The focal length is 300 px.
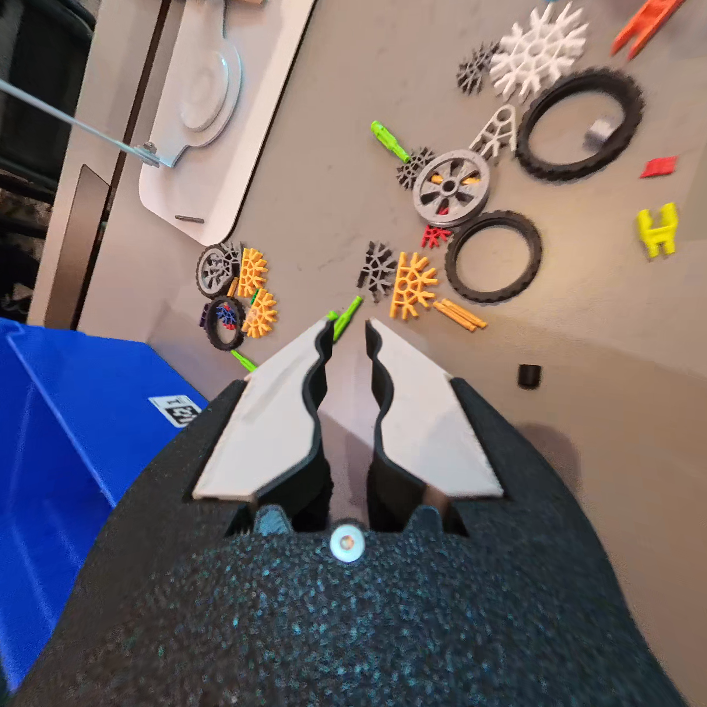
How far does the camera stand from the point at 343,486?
195 mm

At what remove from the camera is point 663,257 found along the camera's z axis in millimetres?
120

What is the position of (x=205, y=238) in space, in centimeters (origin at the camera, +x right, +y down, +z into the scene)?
(-13.0, -10.1, 26.1)

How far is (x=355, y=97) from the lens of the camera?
192 mm

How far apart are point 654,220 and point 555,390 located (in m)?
0.080

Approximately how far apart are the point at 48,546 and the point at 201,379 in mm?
219

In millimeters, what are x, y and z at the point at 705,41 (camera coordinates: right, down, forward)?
(137, -121, 115)

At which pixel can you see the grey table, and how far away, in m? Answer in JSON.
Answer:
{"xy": [573, 421], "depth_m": 0.134}

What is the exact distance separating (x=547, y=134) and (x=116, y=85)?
18.73 inches

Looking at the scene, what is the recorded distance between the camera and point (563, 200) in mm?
137

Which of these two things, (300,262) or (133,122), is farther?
(133,122)

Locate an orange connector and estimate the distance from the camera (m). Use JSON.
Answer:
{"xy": [411, 285], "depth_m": 0.167}

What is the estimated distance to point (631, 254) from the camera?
0.125m

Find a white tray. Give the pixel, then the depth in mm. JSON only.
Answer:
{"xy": [214, 115], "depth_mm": 246}

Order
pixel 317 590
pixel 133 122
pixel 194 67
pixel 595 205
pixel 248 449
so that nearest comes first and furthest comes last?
pixel 317 590
pixel 248 449
pixel 595 205
pixel 194 67
pixel 133 122

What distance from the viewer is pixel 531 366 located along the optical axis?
0.448ft

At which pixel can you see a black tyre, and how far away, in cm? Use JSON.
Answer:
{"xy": [493, 256], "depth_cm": 15.2}

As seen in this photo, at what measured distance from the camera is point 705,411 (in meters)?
0.114

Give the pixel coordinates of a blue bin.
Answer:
[57,421]

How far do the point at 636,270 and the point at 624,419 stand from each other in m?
0.063

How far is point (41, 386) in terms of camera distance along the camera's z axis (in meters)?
0.180

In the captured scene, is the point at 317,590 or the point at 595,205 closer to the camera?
the point at 317,590
